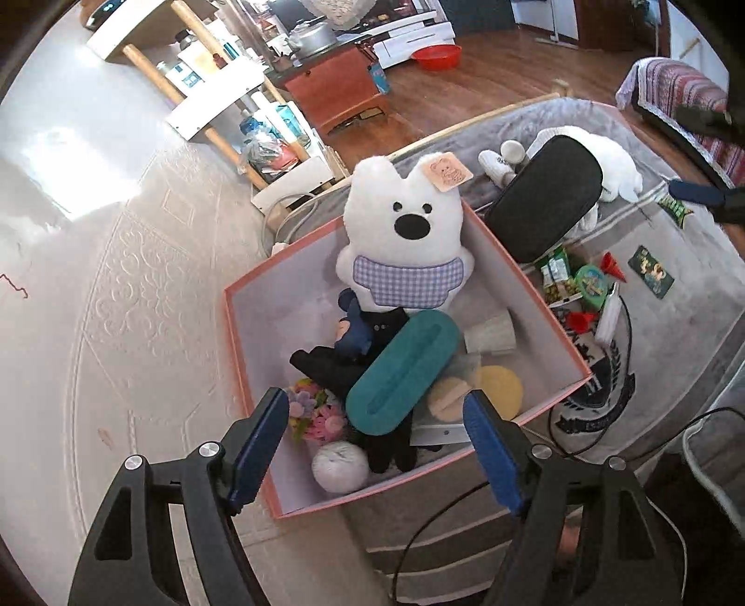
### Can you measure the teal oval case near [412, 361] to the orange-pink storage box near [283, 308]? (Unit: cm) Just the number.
23.6

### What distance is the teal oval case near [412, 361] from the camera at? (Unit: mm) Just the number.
306

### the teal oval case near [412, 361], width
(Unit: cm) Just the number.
6.3

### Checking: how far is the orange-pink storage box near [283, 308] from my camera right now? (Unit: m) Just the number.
0.441

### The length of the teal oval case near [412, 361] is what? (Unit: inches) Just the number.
6.3

